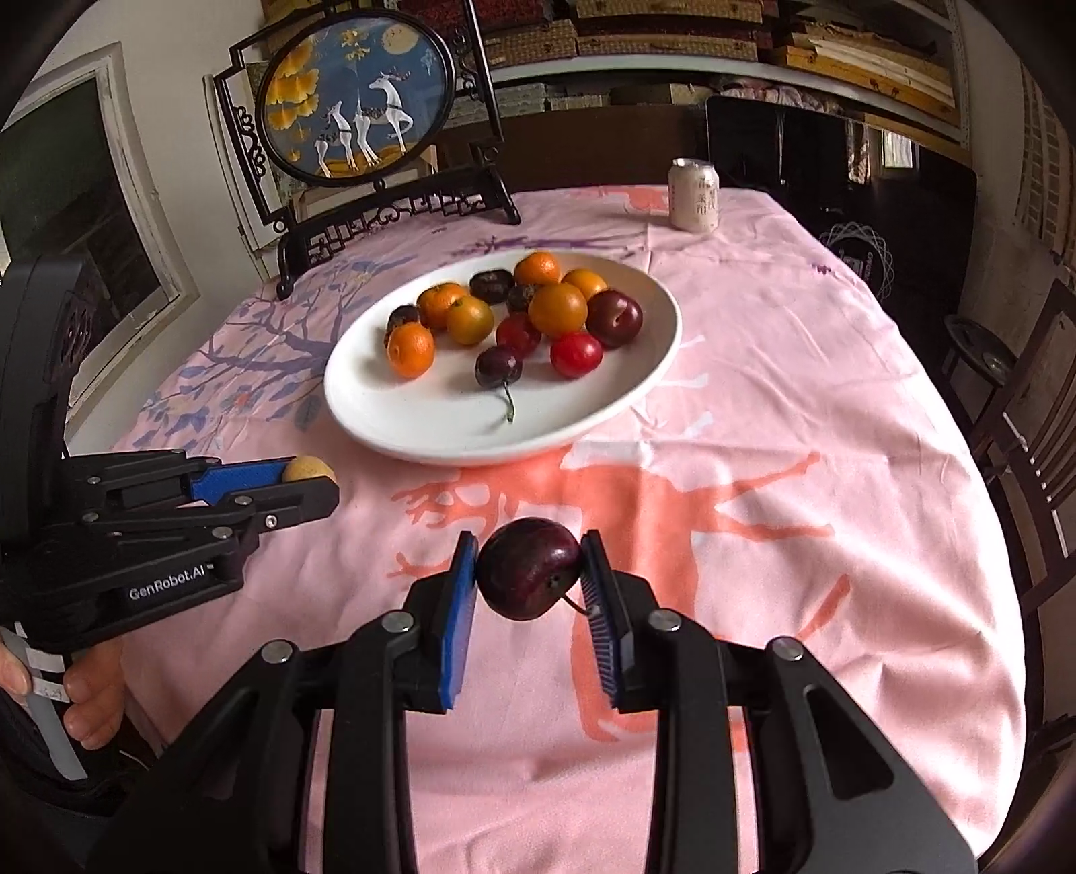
the dark red cherry located at (528, 569) width: 3.2 centimetres.
far object the can located at (695, 195) vs the dark plum located at (614, 318): The can.
lens-to-dark red cherry located at (528, 569) distance: 11.0 centimetres.
Distance (the dark plum located at (614, 318), the tan fruit located at (308, 469)): 20.3 centimetres.
